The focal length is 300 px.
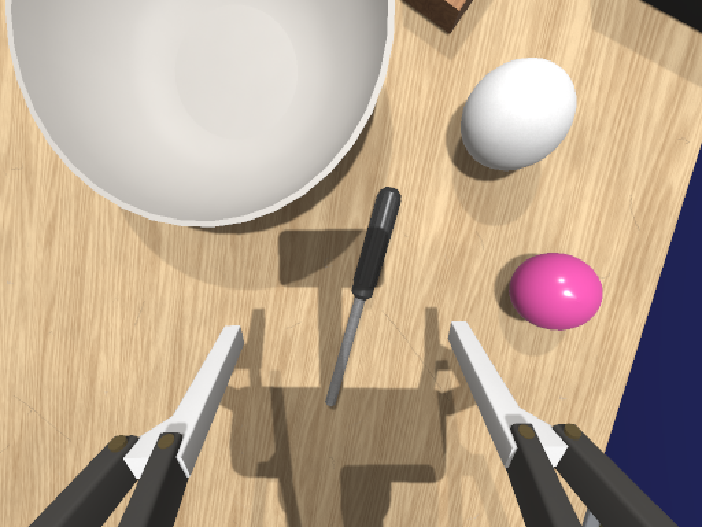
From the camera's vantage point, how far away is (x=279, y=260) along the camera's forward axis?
19.8 cm

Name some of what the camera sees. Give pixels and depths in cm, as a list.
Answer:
- ball (555, 291): 14.8 cm
- bowl (200, 96): 18.7 cm
- screwdriver (366, 275): 18.1 cm

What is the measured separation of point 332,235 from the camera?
19.4cm

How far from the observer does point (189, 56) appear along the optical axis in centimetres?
18.5

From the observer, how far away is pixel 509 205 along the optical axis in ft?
0.602

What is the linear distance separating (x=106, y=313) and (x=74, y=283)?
31 millimetres

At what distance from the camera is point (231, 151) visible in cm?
18.8

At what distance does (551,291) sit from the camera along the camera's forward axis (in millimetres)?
149

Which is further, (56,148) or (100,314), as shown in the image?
(100,314)

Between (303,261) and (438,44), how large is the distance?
0.505ft

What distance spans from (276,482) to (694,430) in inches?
24.50

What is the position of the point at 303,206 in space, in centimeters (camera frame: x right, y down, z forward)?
(-3.1, -3.7, 19.3)

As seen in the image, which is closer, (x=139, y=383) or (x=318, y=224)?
(x=318, y=224)

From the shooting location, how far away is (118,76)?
17.8cm

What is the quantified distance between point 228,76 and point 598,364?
0.294 m

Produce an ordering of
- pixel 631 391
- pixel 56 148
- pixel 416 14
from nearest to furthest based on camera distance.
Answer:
pixel 56 148 → pixel 416 14 → pixel 631 391

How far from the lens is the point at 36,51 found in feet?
0.504

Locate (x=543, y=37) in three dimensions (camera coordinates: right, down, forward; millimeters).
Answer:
(111, -130, 172)
